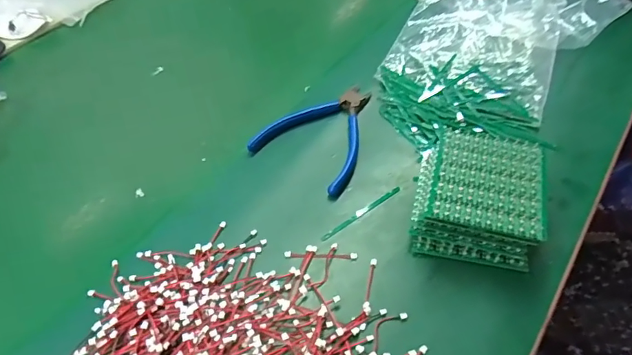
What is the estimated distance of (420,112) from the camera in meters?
0.469

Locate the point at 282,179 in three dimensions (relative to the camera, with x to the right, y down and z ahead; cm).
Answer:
(-3.1, 0.2, 42.7)

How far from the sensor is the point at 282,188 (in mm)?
419

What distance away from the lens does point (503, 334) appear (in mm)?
331

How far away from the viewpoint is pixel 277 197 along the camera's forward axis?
41.2 cm

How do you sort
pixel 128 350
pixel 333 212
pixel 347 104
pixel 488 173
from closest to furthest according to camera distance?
pixel 128 350, pixel 488 173, pixel 333 212, pixel 347 104

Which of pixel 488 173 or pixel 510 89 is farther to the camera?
pixel 510 89

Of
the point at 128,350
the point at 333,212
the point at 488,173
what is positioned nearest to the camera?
the point at 128,350

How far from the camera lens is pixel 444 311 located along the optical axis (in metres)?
0.342

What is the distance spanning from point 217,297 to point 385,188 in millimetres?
175

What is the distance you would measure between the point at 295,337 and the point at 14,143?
0.405 metres

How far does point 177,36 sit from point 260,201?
394 millimetres

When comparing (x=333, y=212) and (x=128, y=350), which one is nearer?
(x=128, y=350)

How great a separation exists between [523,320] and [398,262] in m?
0.099

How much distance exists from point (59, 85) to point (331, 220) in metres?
0.401

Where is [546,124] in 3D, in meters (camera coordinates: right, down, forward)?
(0.232, -0.053, 0.457)

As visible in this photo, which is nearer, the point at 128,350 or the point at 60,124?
the point at 128,350

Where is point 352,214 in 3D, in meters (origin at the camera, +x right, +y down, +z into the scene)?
(0.032, 0.032, 0.400)

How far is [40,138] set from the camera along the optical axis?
0.515 m

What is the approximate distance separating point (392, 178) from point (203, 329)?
211 mm

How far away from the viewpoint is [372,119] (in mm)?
473

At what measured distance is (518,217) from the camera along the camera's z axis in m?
0.330

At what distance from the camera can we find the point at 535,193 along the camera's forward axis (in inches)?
13.41
